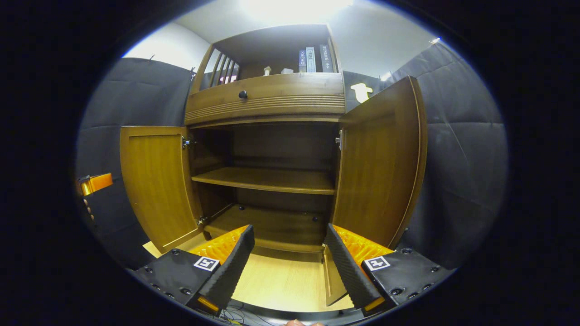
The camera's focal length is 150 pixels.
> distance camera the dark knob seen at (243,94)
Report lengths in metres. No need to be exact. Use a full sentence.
The dark knob seen at (243,94) lies at roughly 0.36 m from the camera.
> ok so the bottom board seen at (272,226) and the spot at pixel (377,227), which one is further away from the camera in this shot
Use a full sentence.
Measured from the camera, the farther of the bottom board seen at (272,226) and the spot at pixel (377,227) is the bottom board seen at (272,226).
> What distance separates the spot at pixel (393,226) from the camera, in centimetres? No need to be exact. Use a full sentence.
Seen from the camera, the spot at pixel (393,226) lies at a depth of 11 cm.
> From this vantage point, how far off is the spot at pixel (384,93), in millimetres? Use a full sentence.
In this image, the depth of the spot at pixel (384,93) is roughly 121 mm.
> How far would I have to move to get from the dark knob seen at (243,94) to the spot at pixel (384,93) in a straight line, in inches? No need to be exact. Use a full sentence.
The real-world distance between the dark knob seen at (243,94) and the spot at pixel (384,93) is approximately 14 in.
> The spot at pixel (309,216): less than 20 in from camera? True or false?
false
